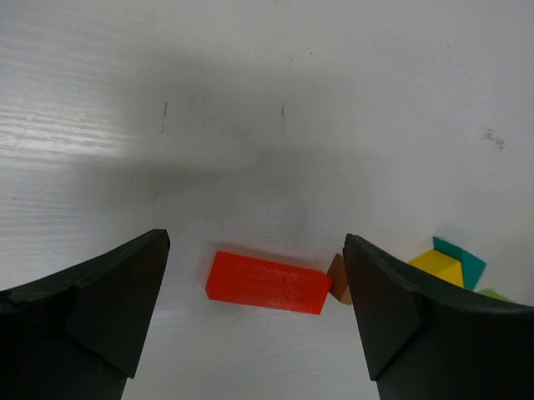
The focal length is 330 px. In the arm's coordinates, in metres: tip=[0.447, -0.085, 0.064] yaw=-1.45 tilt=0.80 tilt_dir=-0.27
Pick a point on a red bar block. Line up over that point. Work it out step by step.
Red bar block: pixel (239, 279)
Going straight down, the gripper lands at: (229, 220)
Offset right in the picture ≈ 0.003 m
Offset up in the picture ≈ -0.032 m
Picture right, in the arm's axes = (cos(yaw), sin(yaw)) = (cos(-1.45), sin(-1.45)) = (0.121, -0.993)
Picture up, in the arm's axes = (-sin(yaw), cos(yaw)) = (0.993, 0.121)
Move = offset right · picture right + offset up · picture up = 0.003 · (0.121, -0.993) + (-0.032) · (0.993, 0.121) = (-0.031, -0.007) m
Target = tip + move = (0.447, -0.085) + (-0.031, -0.007) = (0.416, -0.092) m
Length of the move = √((-0.031)² + (-0.007)²) = 0.032 m
Lined up to begin with (within 0.02 m)? 0.032 ≥ 0.02, so no
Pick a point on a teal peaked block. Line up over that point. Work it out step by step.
Teal peaked block: pixel (473, 266)
Going straight down, the gripper lands at: (229, 220)
Offset right in the picture ≈ 0.173 m
Offset up in the picture ≈ -0.040 m
Picture right, in the arm's axes = (cos(yaw), sin(yaw)) = (cos(-1.45), sin(-1.45)) = (0.121, -0.993)
Picture up, in the arm's axes = (-sin(yaw), cos(yaw)) = (0.993, 0.121)
Move = offset right · picture right + offset up · picture up = 0.173 · (0.121, -0.993) + (-0.040) · (0.993, 0.121) = (-0.019, -0.177) m
Target = tip + move = (0.447, -0.085) + (-0.019, -0.177) = (0.428, -0.262) m
Length of the move = √((-0.019)² + (-0.177)²) = 0.178 m
Lined up to begin with (within 0.02 m)? 0.178 ≥ 0.02, so no
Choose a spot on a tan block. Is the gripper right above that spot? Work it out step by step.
Tan block: pixel (340, 291)
Going straight down, the gripper lands at: (229, 220)
Offset right in the picture ≈ 0.066 m
Offset up in the picture ≈ -0.045 m
Picture right, in the arm's axes = (cos(yaw), sin(yaw)) = (cos(-1.45), sin(-1.45)) = (0.121, -0.993)
Picture up, in the arm's axes = (-sin(yaw), cos(yaw)) = (0.993, 0.121)
Move = offset right · picture right + offset up · picture up = 0.066 · (0.121, -0.993) + (-0.045) · (0.993, 0.121) = (-0.037, -0.071) m
Target = tip + move = (0.447, -0.085) + (-0.037, -0.071) = (0.410, -0.156) m
Length of the move = √((-0.037)² + (-0.071)²) = 0.080 m
Lined up (within 0.02 m)? 0.080 ≥ 0.02, so no
